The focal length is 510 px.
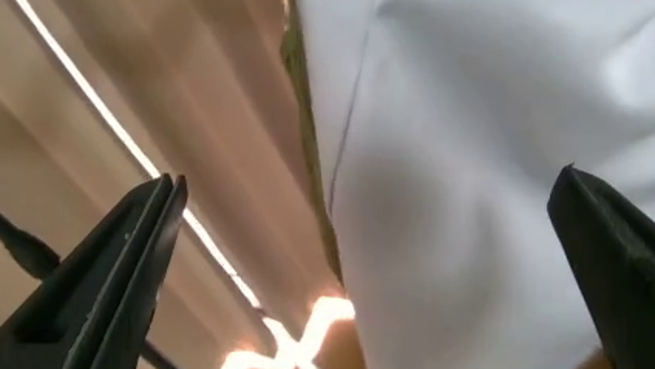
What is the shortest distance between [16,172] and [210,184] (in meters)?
0.295

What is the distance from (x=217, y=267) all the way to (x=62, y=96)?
407mm

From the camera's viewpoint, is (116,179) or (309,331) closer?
(116,179)

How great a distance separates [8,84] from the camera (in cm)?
67.8

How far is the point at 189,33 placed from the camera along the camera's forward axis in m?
0.743

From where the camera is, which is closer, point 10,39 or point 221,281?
point 10,39

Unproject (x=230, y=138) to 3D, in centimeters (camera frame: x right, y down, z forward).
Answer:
(-16.9, -7.9, 87.1)

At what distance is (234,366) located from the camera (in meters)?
1.142

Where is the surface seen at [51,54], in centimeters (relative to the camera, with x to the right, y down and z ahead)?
(-36.2, -17.0, 66.1)

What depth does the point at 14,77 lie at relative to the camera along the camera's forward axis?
67.3 cm

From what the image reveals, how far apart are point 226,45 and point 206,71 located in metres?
0.051

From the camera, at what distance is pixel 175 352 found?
1059 mm

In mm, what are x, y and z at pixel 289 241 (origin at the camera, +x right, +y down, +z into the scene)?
(-82, 121, 1053)

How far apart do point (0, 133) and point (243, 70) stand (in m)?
0.361

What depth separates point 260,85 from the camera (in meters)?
0.840

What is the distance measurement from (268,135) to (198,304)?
1.267 feet

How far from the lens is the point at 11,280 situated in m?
0.843

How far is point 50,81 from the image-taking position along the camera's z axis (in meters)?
0.683

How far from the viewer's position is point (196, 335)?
1.066 m

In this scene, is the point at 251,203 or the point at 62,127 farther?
the point at 251,203

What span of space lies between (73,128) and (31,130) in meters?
0.059
